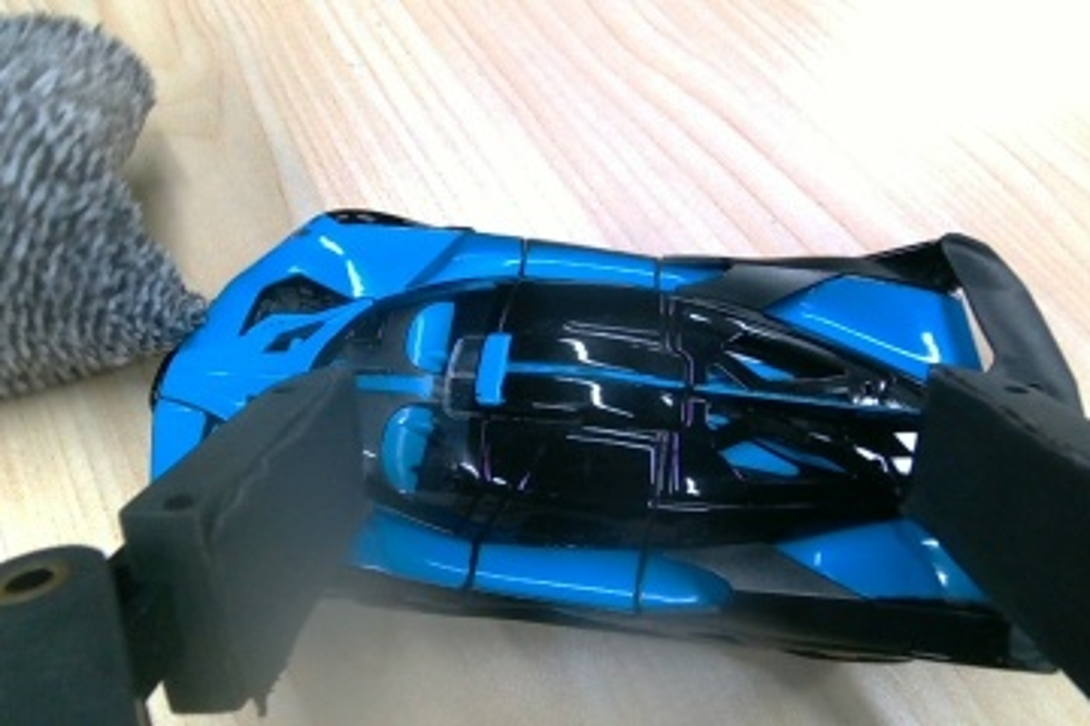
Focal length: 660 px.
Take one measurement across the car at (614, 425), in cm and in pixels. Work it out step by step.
Actual size ≈ 6.3 cm
Endpoints: (603, 626), (624, 252)
Size in the image = √((624 − 603)² + (626 − 252)²) = 375 px
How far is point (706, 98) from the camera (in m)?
0.173
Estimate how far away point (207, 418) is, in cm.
9.7
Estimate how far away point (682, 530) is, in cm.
9.2
